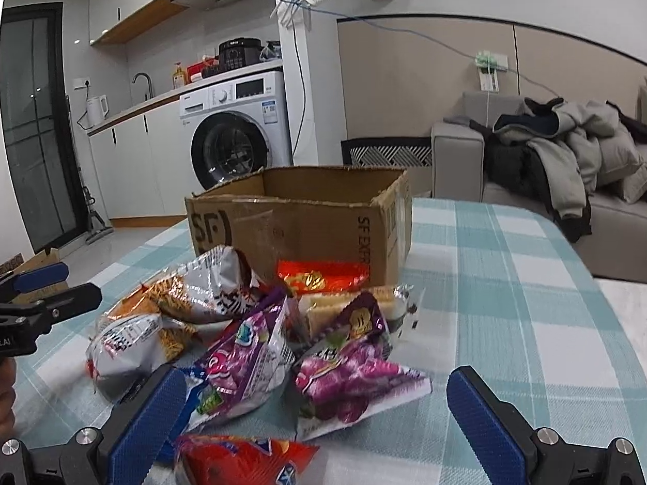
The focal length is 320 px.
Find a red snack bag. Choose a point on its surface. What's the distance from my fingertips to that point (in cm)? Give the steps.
Where the fingertips would meet: at (318, 369), depth: about 12.9 cm
Red snack bag: at (303, 276), depth: about 25.9 cm
Forward = object depth - fingertip depth = 25.9 - 12.9 = 13.0 cm
Right of the fingertips: about -1.2 cm
Down from the fingertips: about -4.1 cm
Distance = sqrt(forward^2 + right^2 + down^2) = sqrt(13.0^2 + (-1.2)^2 + (-4.1)^2) = 13.7 cm
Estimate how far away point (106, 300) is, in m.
0.399
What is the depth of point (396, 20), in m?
1.640
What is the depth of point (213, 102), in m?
1.641
